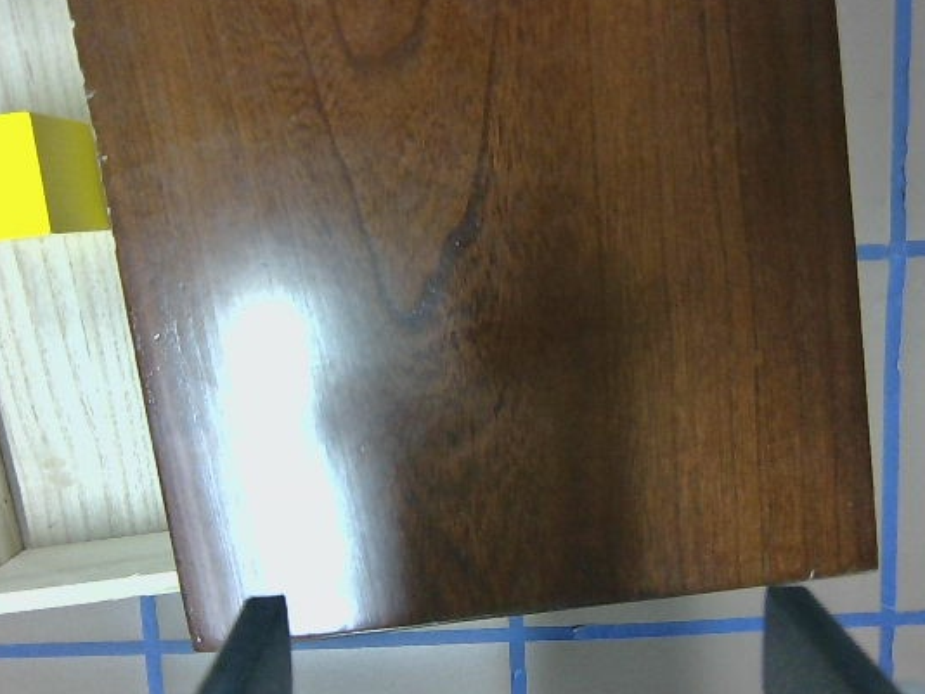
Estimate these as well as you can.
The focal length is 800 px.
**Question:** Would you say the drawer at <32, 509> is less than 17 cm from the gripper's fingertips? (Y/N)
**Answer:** N

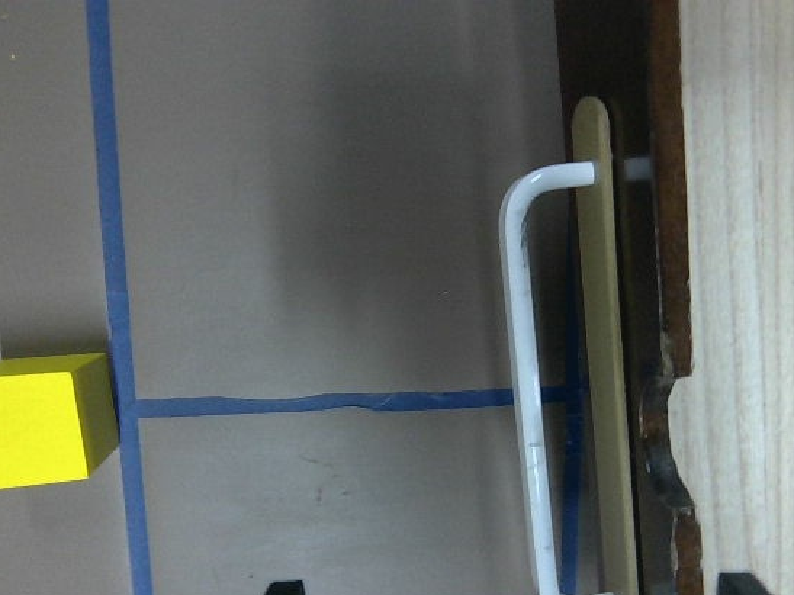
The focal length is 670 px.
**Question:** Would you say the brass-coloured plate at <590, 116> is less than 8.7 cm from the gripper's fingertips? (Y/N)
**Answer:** N

